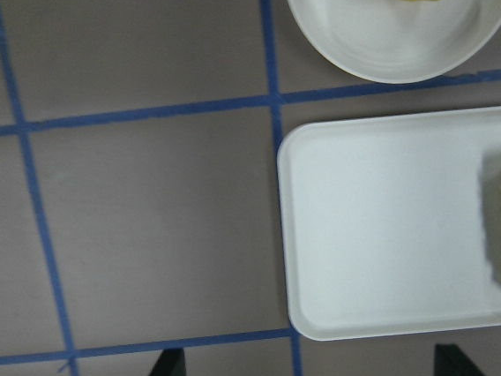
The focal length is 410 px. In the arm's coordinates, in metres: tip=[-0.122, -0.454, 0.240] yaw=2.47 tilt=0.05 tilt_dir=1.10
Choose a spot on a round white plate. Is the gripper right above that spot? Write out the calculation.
Round white plate: pixel (390, 40)
Where the gripper would land: (286, 226)
Error right in the image ≈ 0.096 m
Error up in the image ≈ 0.171 m
Image right, in the arm's axes = (cos(yaw), sin(yaw)) = (cos(2.47), sin(2.47)) = (-0.783, 0.622)
Image up, in the arm's axes = (-sin(yaw), cos(yaw)) = (-0.622, -0.783)
Move = error right × image right + error up × image up = 0.096 × (-0.783, 0.622) + 0.171 × (-0.622, -0.783) = (-0.182, -0.074) m
New position = tip + move = (-0.122, -0.454) + (-0.182, -0.074) = (-0.304, -0.528) m
Distance to move = √((-0.182)² + (-0.074)²) = 0.196 m
Lined up (within 0.02 m)? 0.196 ≥ 0.02, so no
